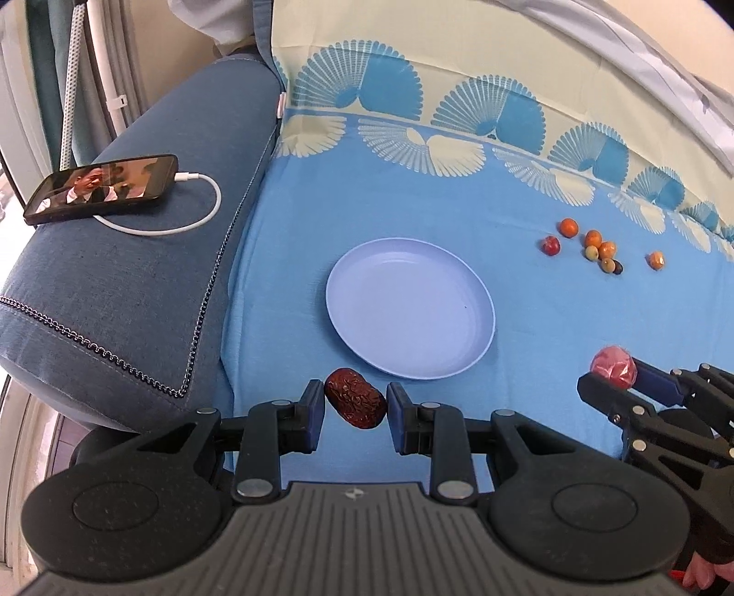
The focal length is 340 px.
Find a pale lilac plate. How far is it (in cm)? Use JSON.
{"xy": [411, 314], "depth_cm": 39.0}
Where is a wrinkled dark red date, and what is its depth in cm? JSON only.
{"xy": [356, 404], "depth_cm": 13.5}
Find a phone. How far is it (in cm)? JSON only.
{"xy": [101, 188], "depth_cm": 22.7}
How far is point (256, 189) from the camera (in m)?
0.480
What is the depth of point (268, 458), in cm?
7.1
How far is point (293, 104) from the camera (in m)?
0.580
